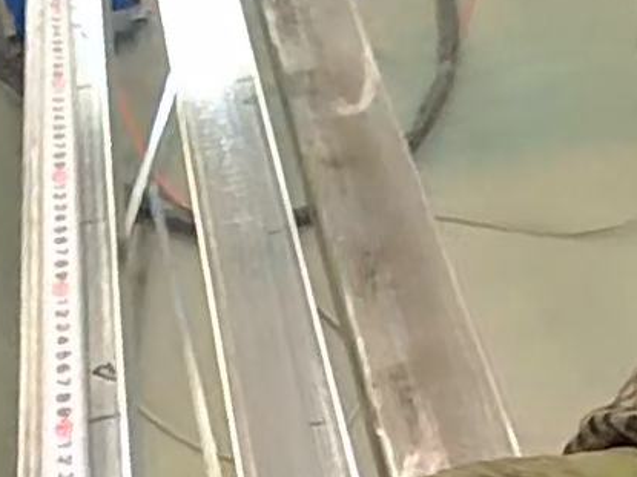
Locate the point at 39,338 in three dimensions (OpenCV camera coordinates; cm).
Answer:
(-16.2, 5.8, 58.7)

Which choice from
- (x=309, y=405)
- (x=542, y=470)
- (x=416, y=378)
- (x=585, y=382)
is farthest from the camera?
(x=585, y=382)

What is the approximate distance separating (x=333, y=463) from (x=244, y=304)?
0.108 metres

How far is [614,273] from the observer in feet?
5.529

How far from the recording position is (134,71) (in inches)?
75.61

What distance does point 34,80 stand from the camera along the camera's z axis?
0.754 meters

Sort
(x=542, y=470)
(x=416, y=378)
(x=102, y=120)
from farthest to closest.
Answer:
(x=102, y=120)
(x=416, y=378)
(x=542, y=470)

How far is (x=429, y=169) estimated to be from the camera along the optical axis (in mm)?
1707

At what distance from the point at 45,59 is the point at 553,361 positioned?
1.085 m

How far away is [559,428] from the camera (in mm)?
1561

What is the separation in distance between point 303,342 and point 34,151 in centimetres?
26.1

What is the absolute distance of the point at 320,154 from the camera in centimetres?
74.5

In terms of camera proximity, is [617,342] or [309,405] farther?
[617,342]

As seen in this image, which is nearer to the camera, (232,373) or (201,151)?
(232,373)

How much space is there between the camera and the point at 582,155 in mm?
1766

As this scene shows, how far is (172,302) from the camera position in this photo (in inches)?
63.77

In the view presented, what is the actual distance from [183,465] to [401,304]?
95.2cm

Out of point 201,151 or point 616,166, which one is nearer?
point 201,151

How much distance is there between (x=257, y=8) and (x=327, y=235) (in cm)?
26.7

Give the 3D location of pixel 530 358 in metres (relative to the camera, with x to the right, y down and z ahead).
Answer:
(0.331, 0.188, 1.614)

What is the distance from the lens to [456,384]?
0.615 m

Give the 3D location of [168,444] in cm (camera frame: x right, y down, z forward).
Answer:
(-23.0, 31.3, 154.3)

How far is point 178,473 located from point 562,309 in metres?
0.658
